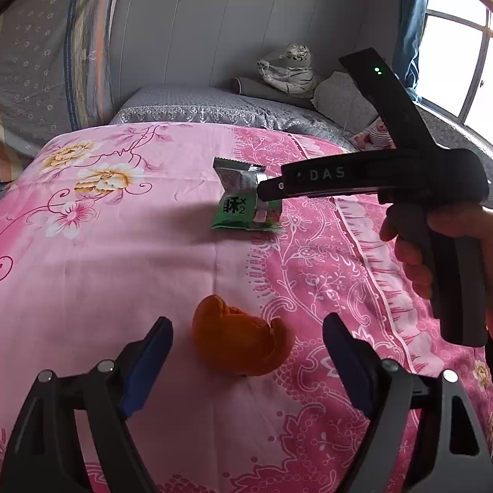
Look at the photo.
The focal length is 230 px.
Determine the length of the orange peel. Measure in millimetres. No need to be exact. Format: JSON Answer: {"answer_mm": 59}
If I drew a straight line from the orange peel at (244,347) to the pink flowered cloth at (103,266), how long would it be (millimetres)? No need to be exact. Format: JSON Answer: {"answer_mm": 137}
